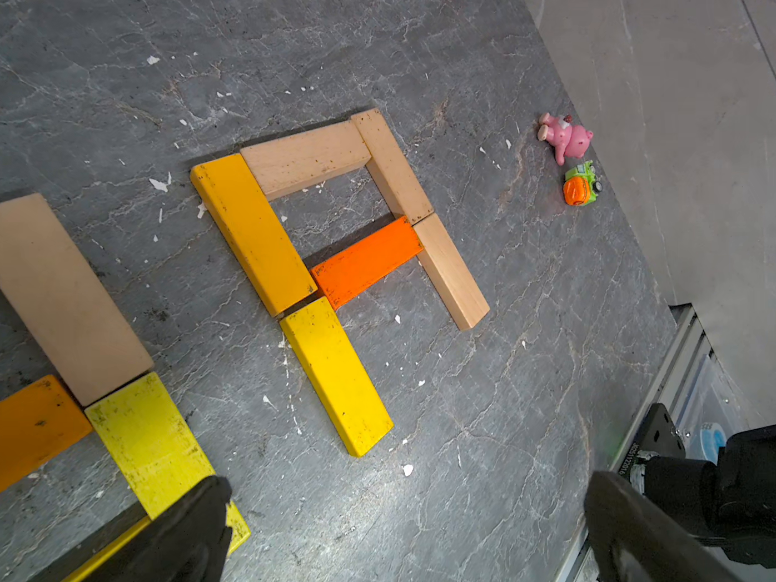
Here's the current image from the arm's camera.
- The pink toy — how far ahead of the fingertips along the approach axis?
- About 40.4 cm.
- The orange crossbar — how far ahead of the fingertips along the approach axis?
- About 17.7 cm.
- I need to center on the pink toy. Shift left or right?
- Right.
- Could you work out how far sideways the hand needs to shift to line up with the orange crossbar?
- 2.8 cm left.
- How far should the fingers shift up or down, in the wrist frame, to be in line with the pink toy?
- 4.1 cm up.
